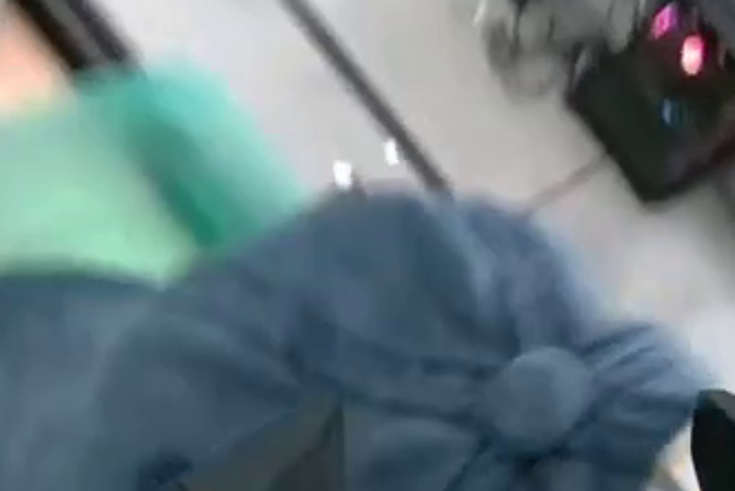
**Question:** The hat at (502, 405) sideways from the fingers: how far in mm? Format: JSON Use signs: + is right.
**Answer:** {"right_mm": -2}

